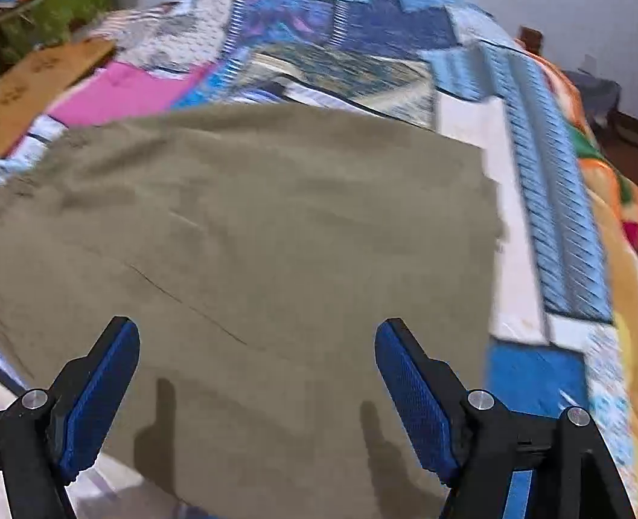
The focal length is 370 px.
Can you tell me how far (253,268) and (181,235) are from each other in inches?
1.74

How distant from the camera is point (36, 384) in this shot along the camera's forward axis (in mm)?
128

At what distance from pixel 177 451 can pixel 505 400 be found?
0.619 ft

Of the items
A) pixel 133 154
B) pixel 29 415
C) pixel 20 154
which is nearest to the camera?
pixel 29 415

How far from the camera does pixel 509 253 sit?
0.930 feet

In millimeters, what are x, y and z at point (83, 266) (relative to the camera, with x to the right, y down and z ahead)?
(-126, 6, 173)

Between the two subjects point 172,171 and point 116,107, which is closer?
point 172,171

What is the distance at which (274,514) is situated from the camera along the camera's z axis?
0.13 metres

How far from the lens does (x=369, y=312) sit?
8.10 inches

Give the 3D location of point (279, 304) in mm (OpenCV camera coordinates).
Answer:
(-20, 23, 192)

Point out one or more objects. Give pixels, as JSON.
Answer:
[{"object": "orange blanket", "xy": [628, 252]}]

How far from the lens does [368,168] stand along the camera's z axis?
0.28 meters

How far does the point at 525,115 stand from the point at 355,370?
37.4 centimetres

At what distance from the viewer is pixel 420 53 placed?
476 mm

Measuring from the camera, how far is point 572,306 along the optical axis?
0.824ft

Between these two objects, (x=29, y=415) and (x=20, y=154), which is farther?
(x=20, y=154)

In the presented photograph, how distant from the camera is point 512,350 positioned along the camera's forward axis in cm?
22.7

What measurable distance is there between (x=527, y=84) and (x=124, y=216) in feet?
1.60
